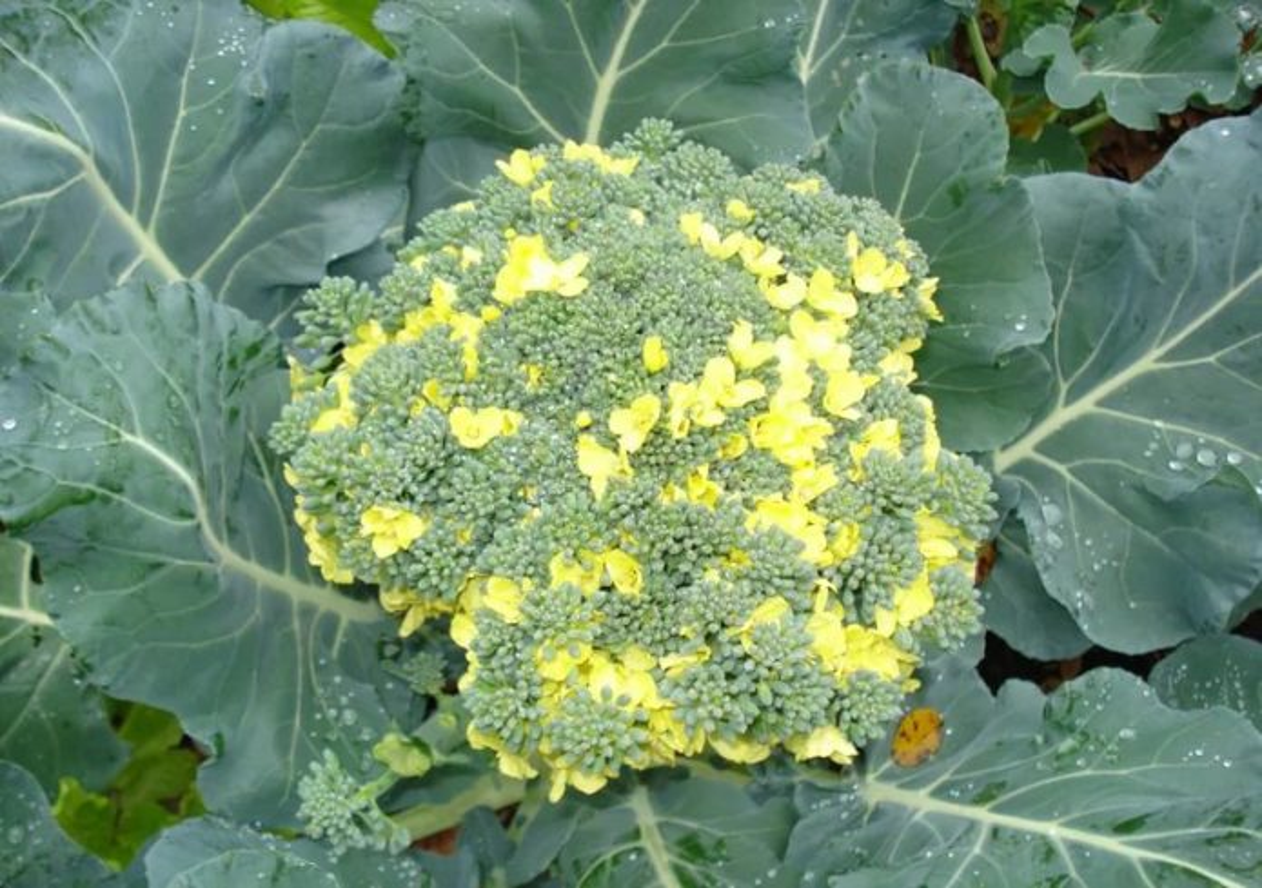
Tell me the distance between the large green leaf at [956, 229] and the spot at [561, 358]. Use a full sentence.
The segment joining the large green leaf at [956, 229] and the spot at [561, 358] has a length of 0.114 m.

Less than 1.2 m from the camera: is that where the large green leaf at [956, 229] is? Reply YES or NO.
YES

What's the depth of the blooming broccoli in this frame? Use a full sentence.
Seen from the camera, the blooming broccoli lies at a depth of 0.513 m.

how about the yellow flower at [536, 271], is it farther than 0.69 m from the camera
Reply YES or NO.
NO

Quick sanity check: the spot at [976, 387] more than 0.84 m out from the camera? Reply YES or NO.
NO

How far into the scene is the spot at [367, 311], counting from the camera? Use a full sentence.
In camera coordinates, the spot at [367, 311] has a depth of 0.548 m.

